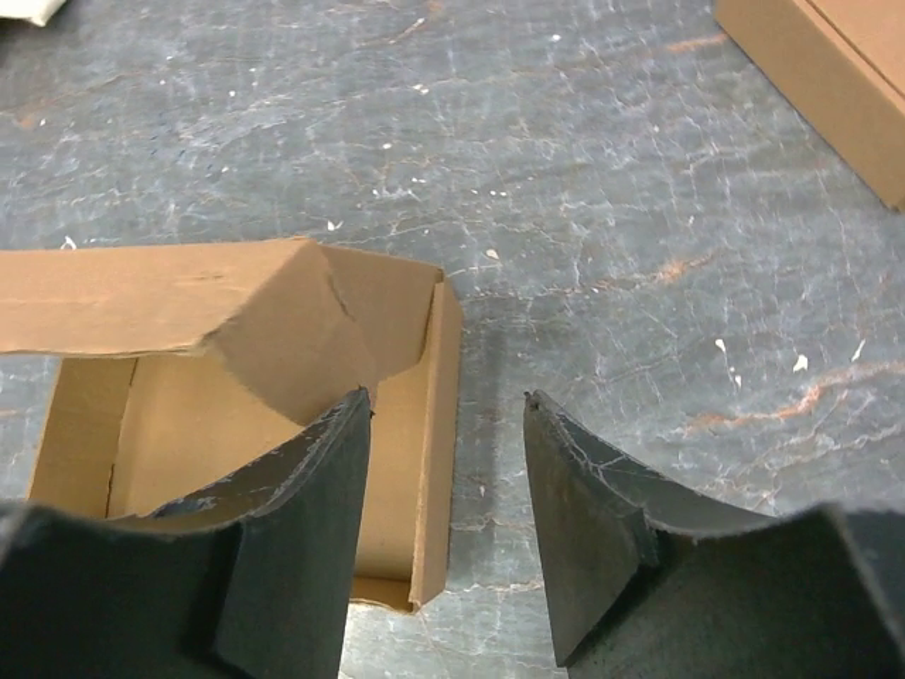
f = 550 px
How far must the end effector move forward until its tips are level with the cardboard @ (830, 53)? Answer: roughly 24.7 cm
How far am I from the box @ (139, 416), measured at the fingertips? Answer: roughly 36.2 cm
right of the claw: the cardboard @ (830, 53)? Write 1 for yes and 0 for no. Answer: 1
